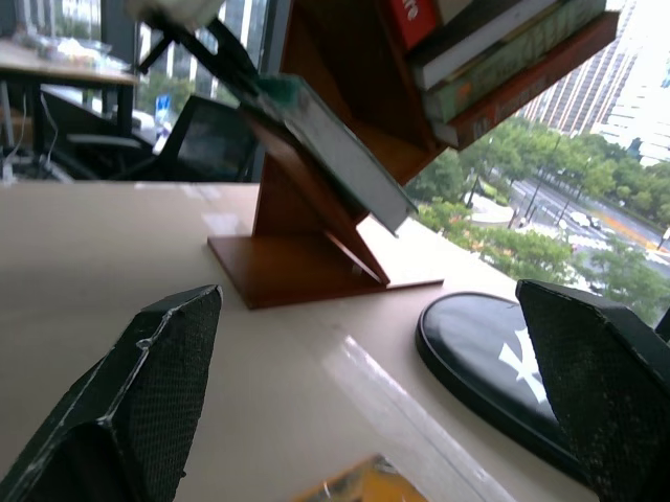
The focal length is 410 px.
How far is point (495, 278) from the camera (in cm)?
61.3
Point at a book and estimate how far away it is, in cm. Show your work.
Pixel: (571, 52)
Opposite edges: (442, 138), (616, 28)
Size in pixels = sqrt((616 - 442)^2 + (138 - 28)^2) = 206 px
Real size: about 19.0 cm
Distance = focal length * real size / size in pixels = 410 * 19.0 / 206 = 37.8 cm
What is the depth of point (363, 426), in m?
0.292
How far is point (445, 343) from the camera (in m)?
0.390
